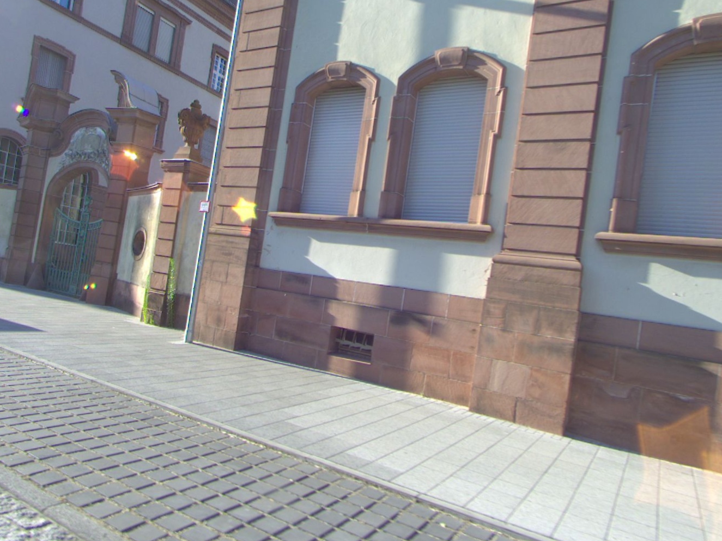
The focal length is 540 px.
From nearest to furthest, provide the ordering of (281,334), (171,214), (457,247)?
(457,247)
(281,334)
(171,214)

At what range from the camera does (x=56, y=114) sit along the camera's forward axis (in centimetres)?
1639

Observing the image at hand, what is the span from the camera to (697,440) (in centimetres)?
623

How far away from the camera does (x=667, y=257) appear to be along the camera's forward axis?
6.60m

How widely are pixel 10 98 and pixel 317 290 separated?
18.4 m

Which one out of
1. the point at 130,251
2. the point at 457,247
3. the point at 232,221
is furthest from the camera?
the point at 130,251

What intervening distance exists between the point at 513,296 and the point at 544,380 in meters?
1.08

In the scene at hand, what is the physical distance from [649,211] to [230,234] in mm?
6561

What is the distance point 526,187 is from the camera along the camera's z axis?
7.37 metres

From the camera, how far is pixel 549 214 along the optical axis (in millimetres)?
7200

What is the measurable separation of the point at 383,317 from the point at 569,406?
2.79 m

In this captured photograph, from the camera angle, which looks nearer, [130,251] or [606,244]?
[606,244]

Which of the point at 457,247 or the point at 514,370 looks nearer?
the point at 514,370

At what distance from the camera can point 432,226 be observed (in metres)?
7.96

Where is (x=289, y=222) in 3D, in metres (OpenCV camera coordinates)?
(-1.27, -0.80, 9.34)

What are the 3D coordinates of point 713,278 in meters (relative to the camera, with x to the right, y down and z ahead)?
(3.97, 0.09, 6.40)

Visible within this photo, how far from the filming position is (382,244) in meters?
8.48

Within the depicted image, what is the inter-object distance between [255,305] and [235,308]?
0.37m

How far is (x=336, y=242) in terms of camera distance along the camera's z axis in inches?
349

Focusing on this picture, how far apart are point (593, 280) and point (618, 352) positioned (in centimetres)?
90

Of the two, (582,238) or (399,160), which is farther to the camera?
(399,160)

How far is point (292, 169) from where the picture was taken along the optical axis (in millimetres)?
9473

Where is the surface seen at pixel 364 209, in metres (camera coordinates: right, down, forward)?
(0.04, -0.95, 8.65)
